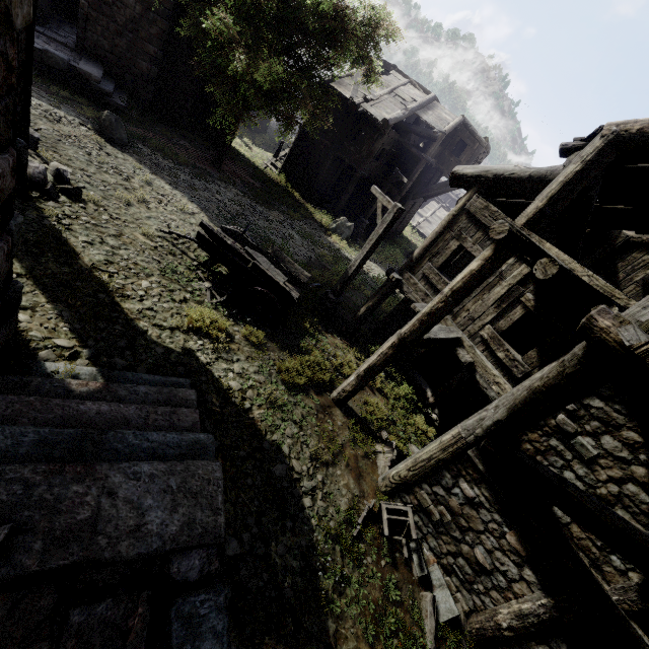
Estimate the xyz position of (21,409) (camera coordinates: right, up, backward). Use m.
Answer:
(-3.34, -0.94, -3.58)

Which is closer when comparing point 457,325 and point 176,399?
point 176,399

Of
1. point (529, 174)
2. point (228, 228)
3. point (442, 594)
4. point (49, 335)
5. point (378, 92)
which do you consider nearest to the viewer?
point (49, 335)

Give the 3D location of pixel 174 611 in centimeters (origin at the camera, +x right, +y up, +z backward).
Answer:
(-121, -233, -262)

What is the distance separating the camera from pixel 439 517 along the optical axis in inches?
237

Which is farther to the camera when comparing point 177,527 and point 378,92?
point 378,92

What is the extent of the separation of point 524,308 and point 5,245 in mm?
8799

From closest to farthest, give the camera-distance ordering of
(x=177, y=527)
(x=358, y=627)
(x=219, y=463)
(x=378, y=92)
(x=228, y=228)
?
(x=177, y=527) < (x=219, y=463) < (x=358, y=627) < (x=228, y=228) < (x=378, y=92)

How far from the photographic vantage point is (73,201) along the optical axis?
8039 millimetres

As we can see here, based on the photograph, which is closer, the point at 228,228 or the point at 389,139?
the point at 228,228

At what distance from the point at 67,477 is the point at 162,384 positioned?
262cm

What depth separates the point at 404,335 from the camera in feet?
22.3

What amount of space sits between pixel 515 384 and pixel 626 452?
326 centimetres

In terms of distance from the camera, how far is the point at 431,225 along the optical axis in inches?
1491

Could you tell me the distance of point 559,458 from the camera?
4.87 meters

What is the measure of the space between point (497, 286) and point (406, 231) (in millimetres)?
28834

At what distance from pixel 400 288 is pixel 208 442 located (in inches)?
287

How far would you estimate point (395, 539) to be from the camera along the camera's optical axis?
6176 millimetres

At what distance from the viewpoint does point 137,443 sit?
12.0ft

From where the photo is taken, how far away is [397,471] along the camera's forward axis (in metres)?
6.69

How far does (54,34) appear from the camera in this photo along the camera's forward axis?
48.9ft

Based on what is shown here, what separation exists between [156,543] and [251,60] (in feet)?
40.7

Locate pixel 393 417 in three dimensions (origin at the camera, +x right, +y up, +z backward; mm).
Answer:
(1982, -2647, -9258)
